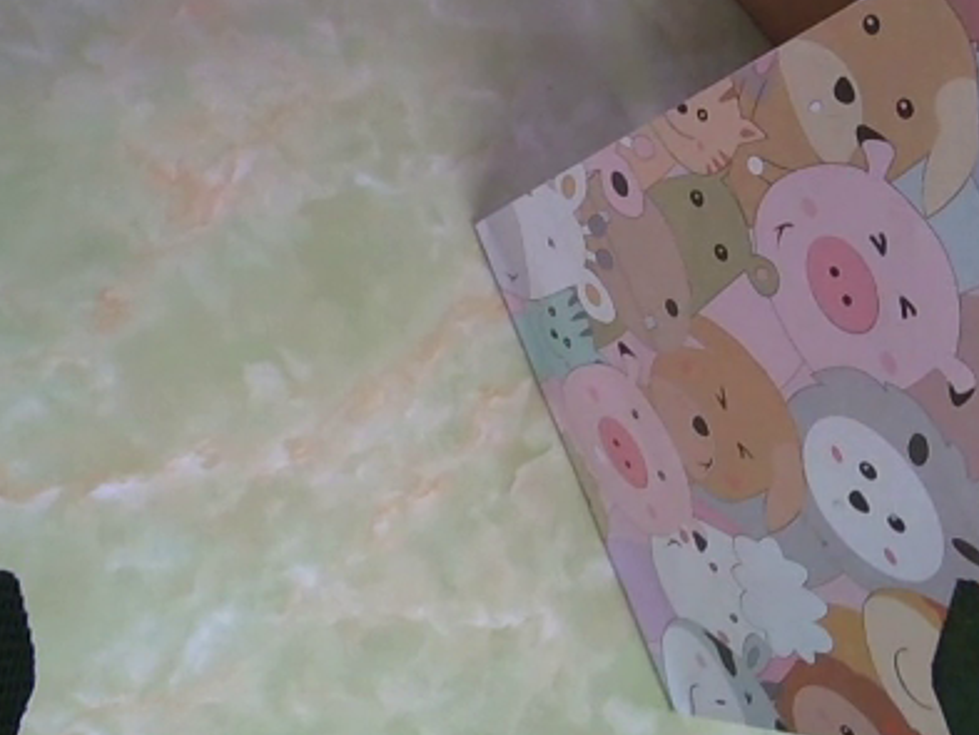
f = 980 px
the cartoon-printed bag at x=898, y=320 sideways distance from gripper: right by 4 in
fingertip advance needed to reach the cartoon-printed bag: 6 in
